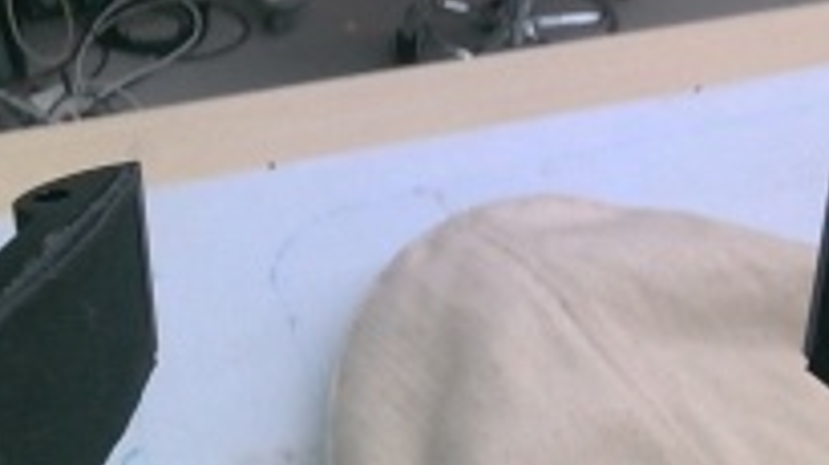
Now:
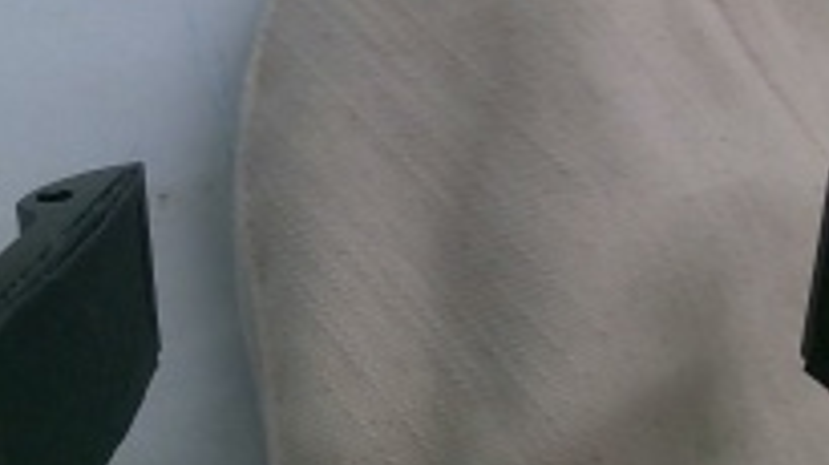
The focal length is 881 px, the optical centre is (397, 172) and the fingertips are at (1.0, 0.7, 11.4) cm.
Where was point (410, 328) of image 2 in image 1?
out of view
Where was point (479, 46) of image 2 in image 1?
[443, 351]
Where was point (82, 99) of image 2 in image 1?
[245, 403]
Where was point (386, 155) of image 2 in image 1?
[398, 409]
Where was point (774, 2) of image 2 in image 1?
[612, 317]
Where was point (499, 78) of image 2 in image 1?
[452, 366]
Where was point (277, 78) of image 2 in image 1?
[347, 378]
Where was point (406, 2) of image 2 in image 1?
[409, 332]
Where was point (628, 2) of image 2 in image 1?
[518, 322]
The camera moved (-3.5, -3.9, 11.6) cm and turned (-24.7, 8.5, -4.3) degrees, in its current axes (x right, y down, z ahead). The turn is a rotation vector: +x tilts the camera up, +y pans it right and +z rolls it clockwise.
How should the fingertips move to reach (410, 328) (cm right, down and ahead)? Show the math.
In image 1: out of view, so can't triangulate
Estimated depth ≈ 11.0 cm
Right of the camera = (x − centre x) × depth ÷ focal length = (410 − 397) × 11.0 ÷ 881 = 0.2 cm
Down from the camera = (y − centre y) × depth ÷ focal length = (328 − 172) × 11.0 ÷ 881 = 1.9 cm
From the fingertips = (right, down, depth) − fingertips = (0.2, 1.9, 11.0) − (1.0, 0.7, 11.4) = (-0.8, 1.2, -0.4) cm
Between the fingers? maybe
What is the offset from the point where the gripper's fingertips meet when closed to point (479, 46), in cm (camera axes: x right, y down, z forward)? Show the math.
In image 1: (443, 351)
Lens distortion: small
Without the rotation = (443, 351) rotated by (24.7, -8.5, 4.3) degrees = (311, -37)
Shift in x = 311 − 479 = -168 px
Pixels from centre = 311 − 397 = -86 px
Depth = (focal length × move right − pixels from centre × move ahead) ÷ shift = (881 × (-3.5) − (-86) × 11.6) ÷ (-168) = (-3083.5 − (-997.6)) ÷ (-168) = -2085.9 ÷ (-168) = 12.4 cm
Right of the camera = (x − centre x) × depth ÷ focal length = (479 − 397) × 12.4 ÷ 881 = 1.2 cm
Down from the camera = (y − centre y) × depth ÷ focal length = (46 − 172) × 12.4 ÷ 881 = -1.8 cm
From the fingertips = (right, down, depth) − fingertips = (1.2, -1.8, 12.4) − (1.0, 0.7, 11.4) = (0.2, -2.5, 1.0) cm
Between the fingers? no
